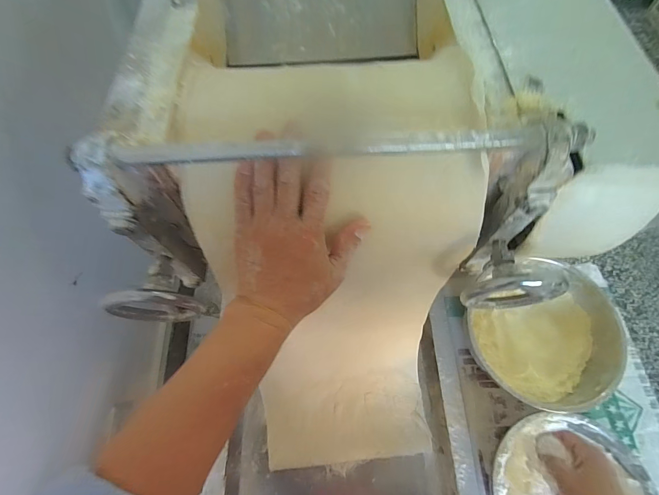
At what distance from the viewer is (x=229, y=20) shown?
45.3 cm

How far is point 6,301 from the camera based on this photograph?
58.4cm

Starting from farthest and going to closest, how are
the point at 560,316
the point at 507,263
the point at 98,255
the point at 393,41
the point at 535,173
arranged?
the point at 98,255
the point at 560,316
the point at 393,41
the point at 507,263
the point at 535,173

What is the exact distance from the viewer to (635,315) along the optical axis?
1.26 metres

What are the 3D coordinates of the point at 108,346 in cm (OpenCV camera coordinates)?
(-52.8, 23.5, 79.7)

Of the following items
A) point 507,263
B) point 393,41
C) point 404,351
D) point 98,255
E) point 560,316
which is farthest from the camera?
point 98,255

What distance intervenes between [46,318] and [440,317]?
77.7 centimetres

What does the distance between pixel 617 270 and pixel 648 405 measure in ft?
3.21

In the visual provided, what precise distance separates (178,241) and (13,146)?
426 mm

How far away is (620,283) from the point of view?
52.21 inches

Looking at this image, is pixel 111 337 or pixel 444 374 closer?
pixel 444 374

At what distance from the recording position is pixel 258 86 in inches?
11.86

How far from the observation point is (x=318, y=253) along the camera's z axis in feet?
0.92

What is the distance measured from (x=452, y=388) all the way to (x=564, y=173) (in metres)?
0.46

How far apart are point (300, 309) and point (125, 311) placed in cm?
19.5

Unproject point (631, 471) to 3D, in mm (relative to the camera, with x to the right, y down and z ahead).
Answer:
(450, 333, 497)

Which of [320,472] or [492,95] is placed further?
[320,472]

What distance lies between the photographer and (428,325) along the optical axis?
644mm

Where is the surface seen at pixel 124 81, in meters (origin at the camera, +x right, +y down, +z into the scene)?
(-0.186, -0.150, 0.303)

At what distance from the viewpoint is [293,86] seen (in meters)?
0.30

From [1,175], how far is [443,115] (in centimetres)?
67.3

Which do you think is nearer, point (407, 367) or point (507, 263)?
point (507, 263)

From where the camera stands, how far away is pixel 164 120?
0.916ft
